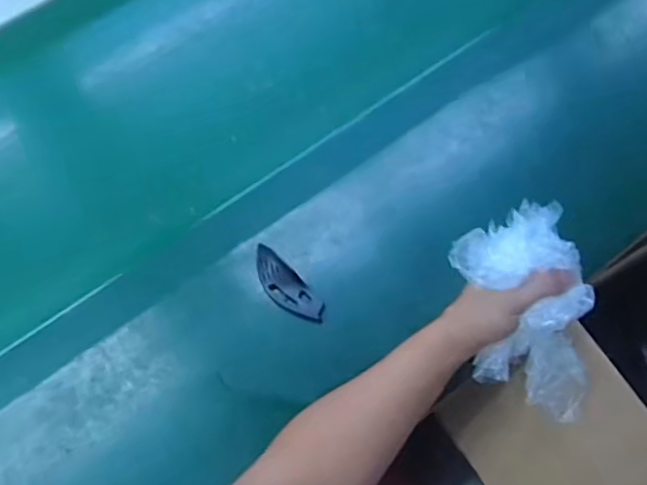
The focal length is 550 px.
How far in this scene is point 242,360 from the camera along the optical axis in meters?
0.547

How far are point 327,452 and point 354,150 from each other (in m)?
0.317

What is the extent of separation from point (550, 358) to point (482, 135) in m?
0.260

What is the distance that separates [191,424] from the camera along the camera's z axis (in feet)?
1.750

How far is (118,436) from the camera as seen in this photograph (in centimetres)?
53.1

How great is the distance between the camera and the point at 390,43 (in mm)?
673

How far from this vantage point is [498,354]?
0.491 metres

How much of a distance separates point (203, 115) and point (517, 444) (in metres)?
0.507

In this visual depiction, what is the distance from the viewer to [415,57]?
2.176 feet

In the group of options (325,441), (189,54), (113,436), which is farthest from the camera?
(189,54)

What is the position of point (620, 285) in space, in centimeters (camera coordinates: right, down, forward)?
(38.4, 5.6, 69.8)

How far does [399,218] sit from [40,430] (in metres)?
0.414

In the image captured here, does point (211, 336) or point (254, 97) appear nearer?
point (211, 336)

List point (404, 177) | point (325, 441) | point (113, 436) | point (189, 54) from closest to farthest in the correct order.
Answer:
point (325, 441)
point (113, 436)
point (404, 177)
point (189, 54)

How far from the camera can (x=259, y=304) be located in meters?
0.560

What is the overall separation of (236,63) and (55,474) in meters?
0.483

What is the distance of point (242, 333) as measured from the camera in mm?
553

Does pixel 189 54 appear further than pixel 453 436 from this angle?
Yes

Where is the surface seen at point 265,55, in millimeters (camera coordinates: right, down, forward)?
(-71, -227, 669)

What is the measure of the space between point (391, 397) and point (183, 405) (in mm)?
209

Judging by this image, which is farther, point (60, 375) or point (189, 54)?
point (189, 54)

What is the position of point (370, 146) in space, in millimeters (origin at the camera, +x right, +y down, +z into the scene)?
(52, -106, 608)

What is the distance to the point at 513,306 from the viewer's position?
1.548 feet
